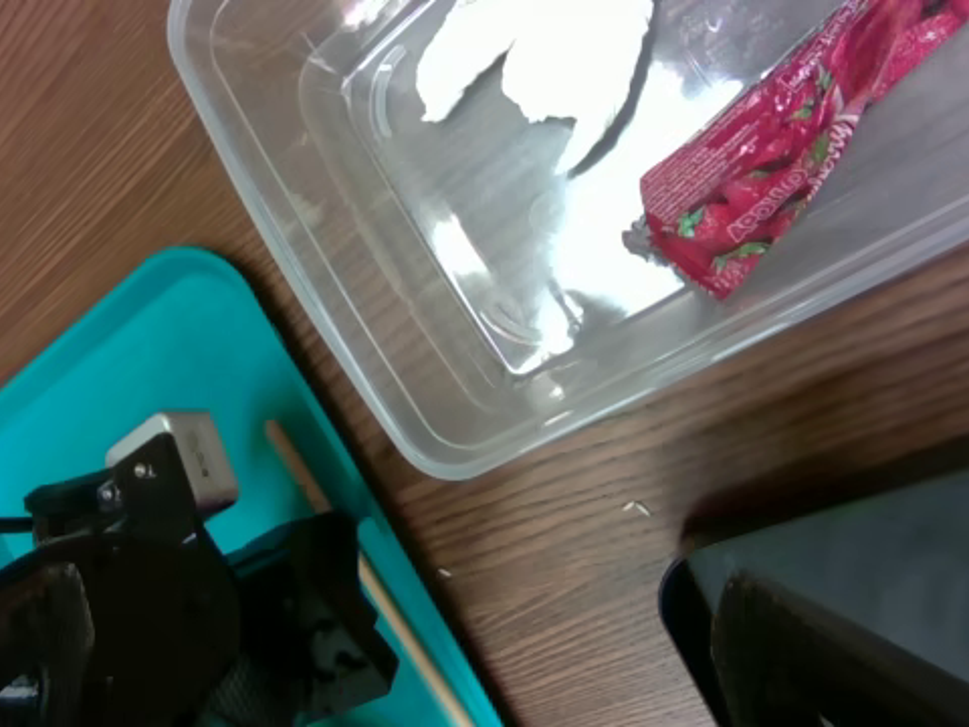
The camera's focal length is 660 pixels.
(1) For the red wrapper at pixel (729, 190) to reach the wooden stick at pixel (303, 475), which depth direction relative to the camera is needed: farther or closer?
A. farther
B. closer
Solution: A
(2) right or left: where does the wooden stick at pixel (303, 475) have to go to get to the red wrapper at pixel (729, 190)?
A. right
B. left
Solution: A
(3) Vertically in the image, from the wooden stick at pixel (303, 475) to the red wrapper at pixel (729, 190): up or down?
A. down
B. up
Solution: B
